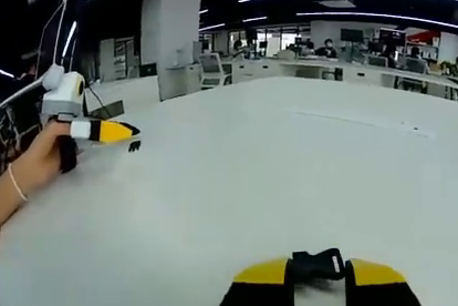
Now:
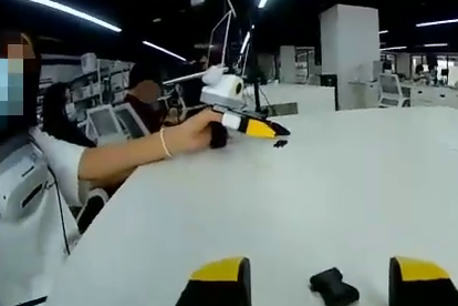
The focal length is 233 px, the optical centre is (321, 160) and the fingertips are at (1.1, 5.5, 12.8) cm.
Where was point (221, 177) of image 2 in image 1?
[86, 202]
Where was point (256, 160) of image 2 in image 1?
[114, 172]
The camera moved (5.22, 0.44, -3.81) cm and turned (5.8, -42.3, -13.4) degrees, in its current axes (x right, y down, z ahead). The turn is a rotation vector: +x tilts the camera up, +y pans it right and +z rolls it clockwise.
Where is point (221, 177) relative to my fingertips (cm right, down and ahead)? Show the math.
In image 1: (86, 202)
Lens distortion: too large to triangulate
Estimated depth ~ 30.3 cm
Right of the camera ~ -13.9 cm
Down from the camera ~ 2.4 cm
Offset = (right, down, depth) - fingertips = (-13.9, 2.4, 30.3) - (1.1, 5.5, 12.8) = (-15.0, -3.1, 17.5) cm
Would the fingertips close on that exact spot? no
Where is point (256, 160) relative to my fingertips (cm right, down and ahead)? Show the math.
In image 1: (114, 172)
Lens distortion: too large to triangulate
Estimated depth ~ 36.4 cm
Right of the camera ~ -10.5 cm
Down from the camera ~ -0.1 cm
Offset = (right, down, depth) - fingertips = (-10.5, -0.1, 36.4) - (1.1, 5.5, 12.8) = (-11.6, -5.6, 23.6) cm
Would the fingertips close on that exact spot? no
